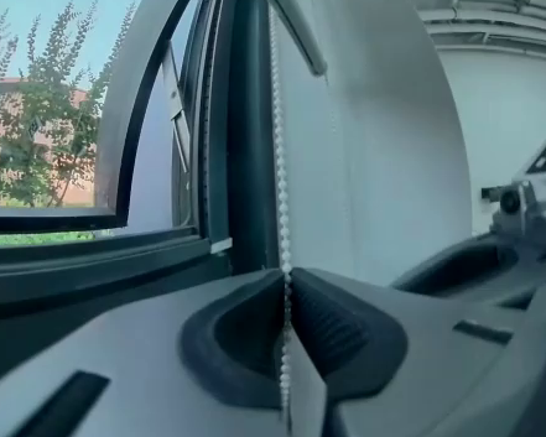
(1) depth from camera for the spot at x=427, y=272
Measure in centimetres. No need to be exact.
Solution: 11
(2) How far away does the spot at x=133, y=183 sit from the point where this was shot? Measure in centimetres. No need to be exact.
Solution: 32
(3) Which of the spot at x=237, y=48 and the spot at x=385, y=88 is at the front, depth-wise?
Solution: spot at x=385, y=88
(4) Report the point-to-point distance between the spot at x=229, y=112 and the spot at x=385, y=88. Measure in centimetres. No need to be exact.
Solution: 19
